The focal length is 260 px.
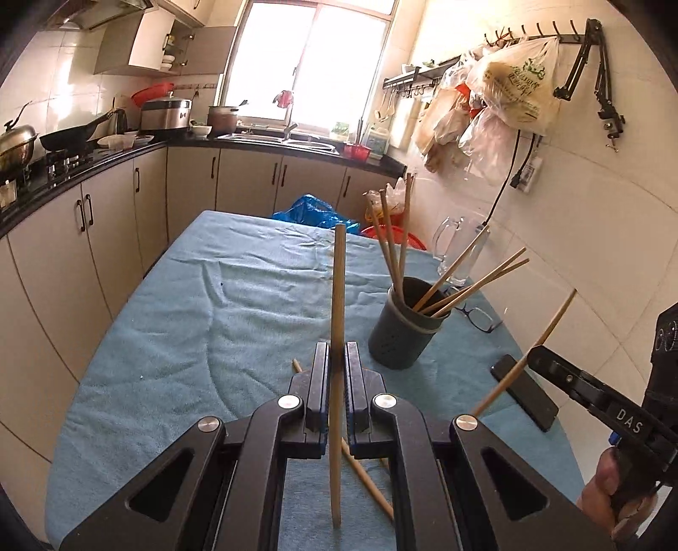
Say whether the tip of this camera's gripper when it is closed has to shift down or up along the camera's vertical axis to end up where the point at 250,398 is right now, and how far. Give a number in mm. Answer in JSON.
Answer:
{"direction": "down", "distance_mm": 87}

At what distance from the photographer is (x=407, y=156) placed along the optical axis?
4.590 ft

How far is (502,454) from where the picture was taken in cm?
4.9

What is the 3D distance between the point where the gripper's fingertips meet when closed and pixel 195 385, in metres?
0.20

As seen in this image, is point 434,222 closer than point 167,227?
Yes

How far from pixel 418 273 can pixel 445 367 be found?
27.0 cm

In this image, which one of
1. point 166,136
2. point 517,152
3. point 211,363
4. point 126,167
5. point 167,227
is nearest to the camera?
point 211,363

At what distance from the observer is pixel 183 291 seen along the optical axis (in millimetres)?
337

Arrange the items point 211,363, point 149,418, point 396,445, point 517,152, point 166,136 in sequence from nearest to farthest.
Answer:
1. point 396,445
2. point 149,418
3. point 211,363
4. point 517,152
5. point 166,136

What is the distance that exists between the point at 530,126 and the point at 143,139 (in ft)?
5.38

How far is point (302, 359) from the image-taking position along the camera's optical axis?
30.8 centimetres

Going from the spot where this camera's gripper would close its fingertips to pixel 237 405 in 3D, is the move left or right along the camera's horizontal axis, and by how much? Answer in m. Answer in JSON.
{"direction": "left", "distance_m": 0.102}

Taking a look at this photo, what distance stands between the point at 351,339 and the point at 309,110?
1.91 meters

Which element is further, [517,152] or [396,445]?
[517,152]

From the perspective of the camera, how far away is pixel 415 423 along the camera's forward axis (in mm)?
68

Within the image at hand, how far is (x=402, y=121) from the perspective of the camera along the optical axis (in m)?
1.39

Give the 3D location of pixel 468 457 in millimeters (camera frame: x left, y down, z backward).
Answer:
(-35, 46, -51)

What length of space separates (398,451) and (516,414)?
38.5 centimetres

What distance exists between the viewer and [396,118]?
151.5 centimetres

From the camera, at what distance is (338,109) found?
1676 mm

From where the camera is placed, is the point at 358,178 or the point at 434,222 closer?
the point at 434,222

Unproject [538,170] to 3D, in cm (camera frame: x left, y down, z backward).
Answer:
(-56.4, -31.4, -51.8)

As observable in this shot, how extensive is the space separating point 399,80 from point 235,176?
3.841 ft

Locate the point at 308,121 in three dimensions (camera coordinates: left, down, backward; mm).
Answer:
(221, -1224, -1708)

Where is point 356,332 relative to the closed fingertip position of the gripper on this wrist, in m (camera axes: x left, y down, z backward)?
(-0.028, 0.038, -0.242)

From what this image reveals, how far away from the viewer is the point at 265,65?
1400 millimetres

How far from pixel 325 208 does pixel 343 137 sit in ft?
3.72
